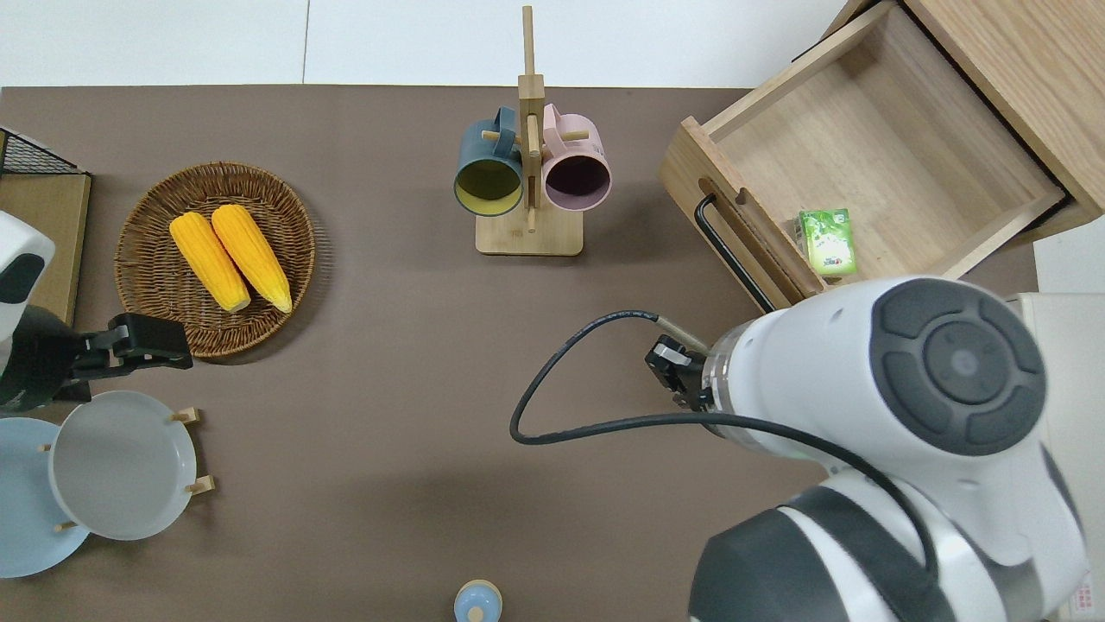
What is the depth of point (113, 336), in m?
0.426
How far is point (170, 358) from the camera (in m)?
0.481
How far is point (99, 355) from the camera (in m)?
0.426
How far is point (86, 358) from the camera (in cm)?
42.1
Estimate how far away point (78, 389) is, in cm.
50.9
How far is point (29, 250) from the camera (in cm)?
34.6
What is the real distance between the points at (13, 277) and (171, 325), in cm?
12.9
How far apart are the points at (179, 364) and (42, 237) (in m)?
0.177
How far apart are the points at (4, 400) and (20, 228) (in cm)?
11.0
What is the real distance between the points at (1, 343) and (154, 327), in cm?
10.4
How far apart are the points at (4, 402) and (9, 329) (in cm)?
5.9
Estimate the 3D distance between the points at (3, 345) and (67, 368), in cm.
6.0
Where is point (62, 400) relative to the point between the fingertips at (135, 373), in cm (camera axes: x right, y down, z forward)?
-3.7, 1.9, -3.2
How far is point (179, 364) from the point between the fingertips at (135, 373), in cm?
5.3
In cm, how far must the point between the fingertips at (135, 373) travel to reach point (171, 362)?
5.7
